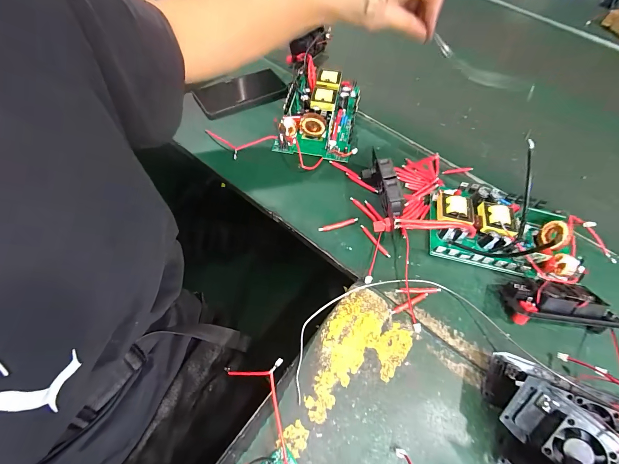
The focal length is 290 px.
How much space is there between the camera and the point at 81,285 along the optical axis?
0.698 ft

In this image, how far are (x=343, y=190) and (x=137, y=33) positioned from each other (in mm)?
302

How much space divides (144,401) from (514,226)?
0.515 meters

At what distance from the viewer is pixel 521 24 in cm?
87.1

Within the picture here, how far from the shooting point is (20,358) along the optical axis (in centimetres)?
18.7

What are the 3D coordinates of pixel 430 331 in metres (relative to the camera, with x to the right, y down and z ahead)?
(0.146, 0.120, 0.348)

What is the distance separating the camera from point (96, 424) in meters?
0.295

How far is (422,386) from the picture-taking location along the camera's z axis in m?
0.317

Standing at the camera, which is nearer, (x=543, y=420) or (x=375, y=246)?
(x=543, y=420)

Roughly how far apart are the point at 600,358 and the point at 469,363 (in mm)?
170

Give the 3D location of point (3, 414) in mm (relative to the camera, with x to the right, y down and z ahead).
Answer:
(-199, 119, 188)

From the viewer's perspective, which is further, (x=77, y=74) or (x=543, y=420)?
(x=543, y=420)

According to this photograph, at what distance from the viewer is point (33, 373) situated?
7.76 inches

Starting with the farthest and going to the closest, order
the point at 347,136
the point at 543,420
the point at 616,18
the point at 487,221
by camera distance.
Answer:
the point at 616,18 > the point at 347,136 > the point at 487,221 > the point at 543,420

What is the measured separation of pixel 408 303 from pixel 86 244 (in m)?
0.333

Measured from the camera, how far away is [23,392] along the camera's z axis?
194 millimetres

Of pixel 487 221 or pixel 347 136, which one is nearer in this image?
pixel 487 221

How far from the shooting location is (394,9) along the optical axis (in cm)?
34.2

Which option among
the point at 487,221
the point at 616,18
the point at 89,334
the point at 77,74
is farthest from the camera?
the point at 616,18

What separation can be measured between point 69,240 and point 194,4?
322 millimetres

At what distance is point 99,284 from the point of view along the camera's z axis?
0.743 feet

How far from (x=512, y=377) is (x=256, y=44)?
50.6 centimetres

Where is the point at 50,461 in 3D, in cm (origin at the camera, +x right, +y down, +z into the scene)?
(-24.1, 21.4, 27.0)
